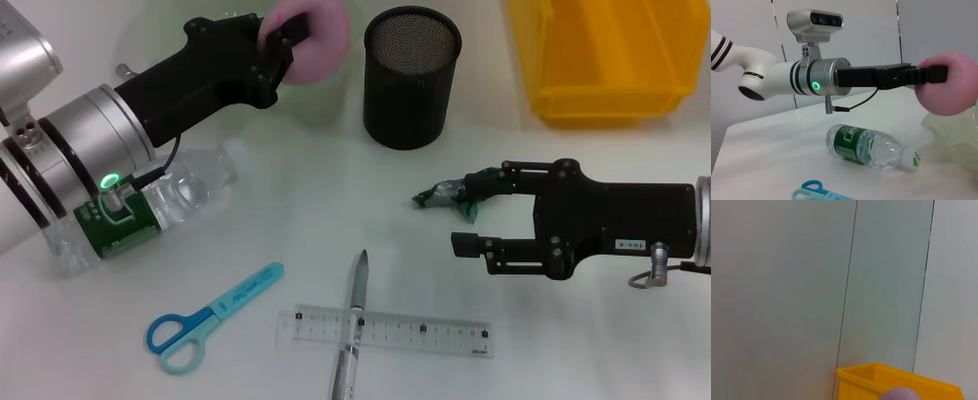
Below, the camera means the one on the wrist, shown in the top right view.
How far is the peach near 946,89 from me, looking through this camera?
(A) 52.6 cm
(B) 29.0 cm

B

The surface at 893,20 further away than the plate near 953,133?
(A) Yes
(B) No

A

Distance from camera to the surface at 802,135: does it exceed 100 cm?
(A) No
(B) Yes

A

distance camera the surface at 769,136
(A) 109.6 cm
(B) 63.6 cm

B

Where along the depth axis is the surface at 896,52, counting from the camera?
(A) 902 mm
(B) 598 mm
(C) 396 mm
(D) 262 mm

A

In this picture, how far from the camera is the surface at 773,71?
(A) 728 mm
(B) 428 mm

B

